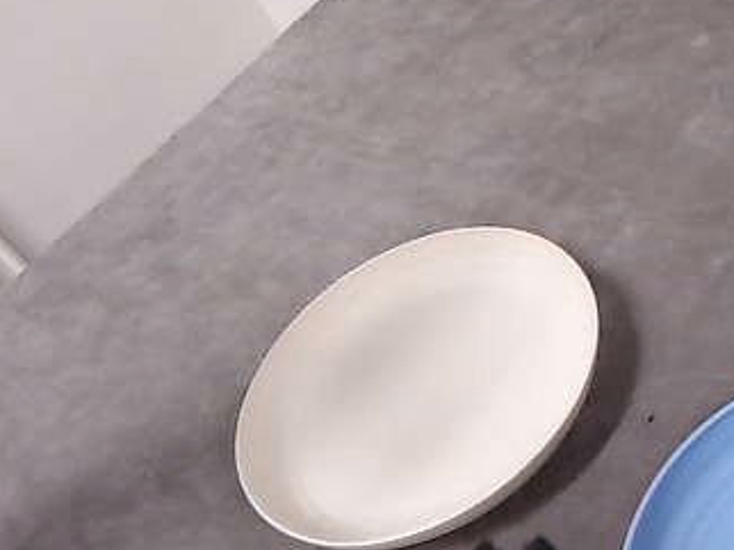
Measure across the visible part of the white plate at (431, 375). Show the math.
Real size ≈ 19.6 cm
Edge pixels: (268, 519), (571, 259)
Size in the image = √((571 - 268)² + (519 - 259)²) = 399 px
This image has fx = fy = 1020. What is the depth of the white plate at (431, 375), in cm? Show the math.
Distance = focal length · real size / size in the image = 1020 · 19.6 / 399 = 50.1 cm
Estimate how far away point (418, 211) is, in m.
0.646
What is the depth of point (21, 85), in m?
1.347
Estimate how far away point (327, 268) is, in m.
0.646
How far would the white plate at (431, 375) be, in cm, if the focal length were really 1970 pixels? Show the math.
Distance = focal length · real size / size in the image = 1970 · 19.6 / 399 = 96.8 cm
